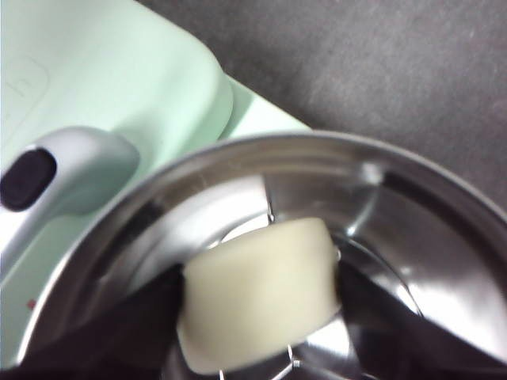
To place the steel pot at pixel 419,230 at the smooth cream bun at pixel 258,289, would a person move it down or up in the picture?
down

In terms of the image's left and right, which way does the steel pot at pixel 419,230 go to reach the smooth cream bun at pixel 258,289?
left

